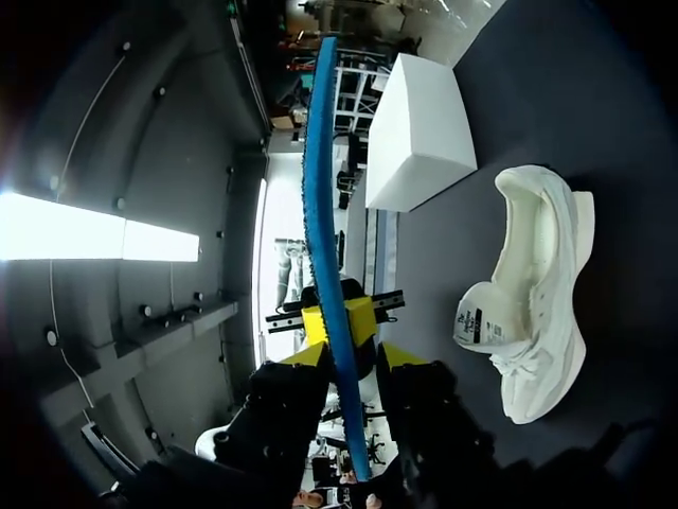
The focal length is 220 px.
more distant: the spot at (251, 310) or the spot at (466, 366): The spot at (251, 310)
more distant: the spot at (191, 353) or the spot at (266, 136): The spot at (266, 136)
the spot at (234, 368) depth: 14.8 feet
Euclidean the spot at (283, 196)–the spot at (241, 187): 3.5 feet
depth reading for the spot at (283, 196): 15.2 feet
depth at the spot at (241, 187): 14.5 feet
